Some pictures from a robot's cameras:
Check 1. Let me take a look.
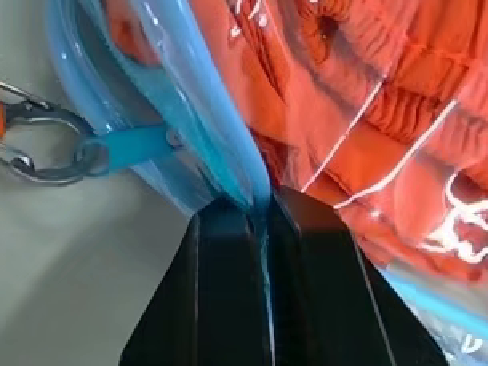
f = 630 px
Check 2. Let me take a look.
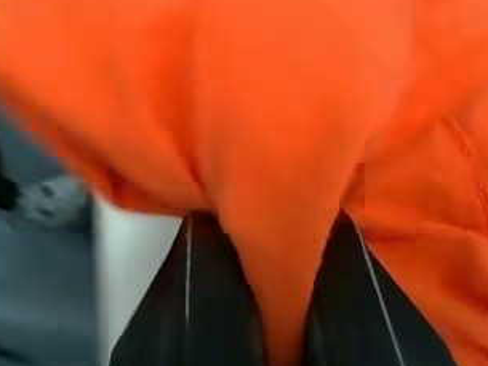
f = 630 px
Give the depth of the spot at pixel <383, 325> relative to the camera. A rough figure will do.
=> 6cm
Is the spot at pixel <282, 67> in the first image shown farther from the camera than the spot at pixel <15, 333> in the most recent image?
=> No
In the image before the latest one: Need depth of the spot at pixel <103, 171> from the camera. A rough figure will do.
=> 10cm
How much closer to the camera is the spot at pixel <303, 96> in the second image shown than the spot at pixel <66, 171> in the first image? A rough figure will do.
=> 4cm
